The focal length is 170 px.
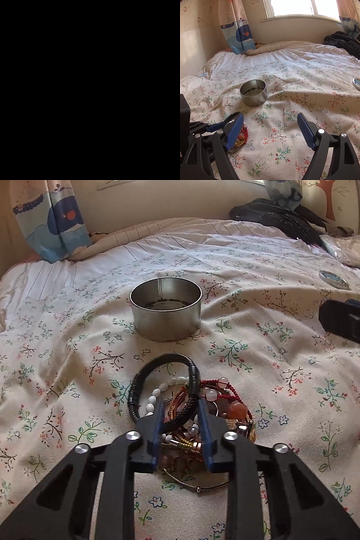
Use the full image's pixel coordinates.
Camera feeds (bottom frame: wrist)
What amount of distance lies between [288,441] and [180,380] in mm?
119

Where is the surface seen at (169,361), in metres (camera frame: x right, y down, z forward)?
(-0.011, 0.001, 0.182)

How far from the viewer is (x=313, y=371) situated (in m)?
0.146

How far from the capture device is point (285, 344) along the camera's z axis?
18.9 cm

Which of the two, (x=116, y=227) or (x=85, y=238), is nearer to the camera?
(x=85, y=238)

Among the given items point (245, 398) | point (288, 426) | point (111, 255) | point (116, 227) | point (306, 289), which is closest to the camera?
point (288, 426)

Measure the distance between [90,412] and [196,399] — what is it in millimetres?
111

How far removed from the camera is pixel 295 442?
99 mm

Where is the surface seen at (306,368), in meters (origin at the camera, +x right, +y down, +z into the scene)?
(0.142, 0.010, 0.153)

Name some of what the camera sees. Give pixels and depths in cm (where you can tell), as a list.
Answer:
- floral bedsheet (41, 374): 21.2 cm
- black leather bracelet (163, 360)
- open round metal tin (165, 310)
- plastic bag (354, 252)

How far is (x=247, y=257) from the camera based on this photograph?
0.368 meters

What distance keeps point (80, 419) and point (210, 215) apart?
1261 millimetres

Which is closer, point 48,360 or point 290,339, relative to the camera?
point 290,339

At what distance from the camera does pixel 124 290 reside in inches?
11.01

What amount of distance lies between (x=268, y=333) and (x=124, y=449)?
214mm

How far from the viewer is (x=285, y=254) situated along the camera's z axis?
16.36 inches

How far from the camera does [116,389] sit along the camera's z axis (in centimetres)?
16.3

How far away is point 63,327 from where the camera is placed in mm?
269
